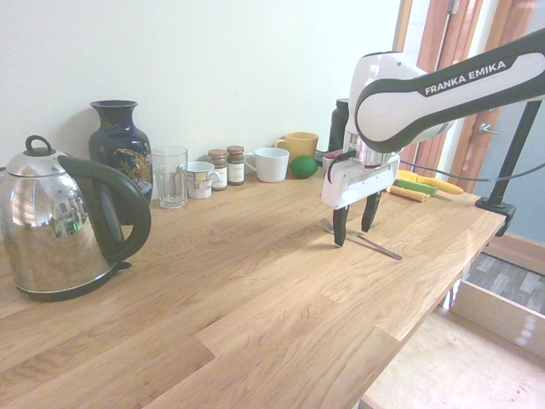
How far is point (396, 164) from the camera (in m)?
0.669
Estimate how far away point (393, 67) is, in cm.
51.6
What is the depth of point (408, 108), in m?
0.416
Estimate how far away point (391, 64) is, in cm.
51.6
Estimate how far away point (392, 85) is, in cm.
42.7
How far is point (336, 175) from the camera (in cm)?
56.5
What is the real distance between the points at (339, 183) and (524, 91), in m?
0.279
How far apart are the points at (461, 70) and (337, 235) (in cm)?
36.8
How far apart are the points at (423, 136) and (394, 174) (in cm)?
22.1
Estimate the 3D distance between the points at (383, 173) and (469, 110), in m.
0.280
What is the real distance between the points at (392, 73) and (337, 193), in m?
0.207
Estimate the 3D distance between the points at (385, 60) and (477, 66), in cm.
17.8
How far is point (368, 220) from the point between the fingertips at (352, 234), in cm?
4.7
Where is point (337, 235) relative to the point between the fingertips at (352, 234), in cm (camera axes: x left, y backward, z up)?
3.9, 3.5, 0.2
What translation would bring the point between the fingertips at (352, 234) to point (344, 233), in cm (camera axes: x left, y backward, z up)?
2.8, 4.7, 0.6
